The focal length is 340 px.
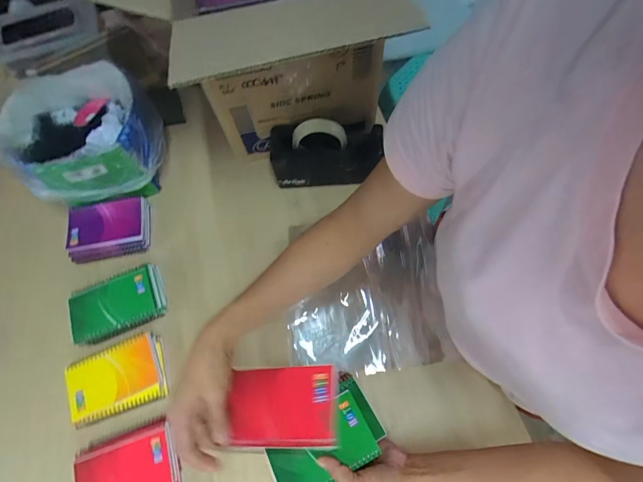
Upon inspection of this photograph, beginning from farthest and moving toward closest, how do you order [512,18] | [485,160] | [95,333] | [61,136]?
[61,136]
[95,333]
[485,160]
[512,18]

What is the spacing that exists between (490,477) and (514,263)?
11.50 inches

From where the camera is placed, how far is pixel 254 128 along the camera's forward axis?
60.7 centimetres

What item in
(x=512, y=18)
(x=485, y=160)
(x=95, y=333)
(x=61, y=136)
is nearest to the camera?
(x=512, y=18)

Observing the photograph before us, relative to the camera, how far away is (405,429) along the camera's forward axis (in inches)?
20.81

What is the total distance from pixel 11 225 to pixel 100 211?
0.625 feet

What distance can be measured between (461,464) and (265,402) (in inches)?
9.36

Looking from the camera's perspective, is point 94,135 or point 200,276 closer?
point 94,135

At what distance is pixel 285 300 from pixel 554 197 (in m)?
0.283

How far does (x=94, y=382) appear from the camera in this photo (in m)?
0.518

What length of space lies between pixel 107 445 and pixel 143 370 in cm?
10.9

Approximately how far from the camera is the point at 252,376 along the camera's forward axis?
0.390 metres

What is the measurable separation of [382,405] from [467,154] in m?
0.452

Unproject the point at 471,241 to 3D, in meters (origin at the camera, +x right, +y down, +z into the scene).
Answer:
(0.107, 0.000, 0.241)

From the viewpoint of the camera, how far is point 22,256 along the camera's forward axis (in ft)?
2.109

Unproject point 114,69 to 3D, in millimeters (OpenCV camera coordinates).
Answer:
(-367, -305, 603)

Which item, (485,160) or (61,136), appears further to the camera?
(61,136)

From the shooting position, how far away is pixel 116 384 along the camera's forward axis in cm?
51.6

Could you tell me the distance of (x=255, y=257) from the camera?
2.331ft

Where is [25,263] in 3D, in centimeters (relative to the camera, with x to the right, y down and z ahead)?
(-56.1, 4.3, 64.2)

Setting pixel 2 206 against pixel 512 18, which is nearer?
pixel 512 18

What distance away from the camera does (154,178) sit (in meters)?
0.647

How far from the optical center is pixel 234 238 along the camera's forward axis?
28.33 inches
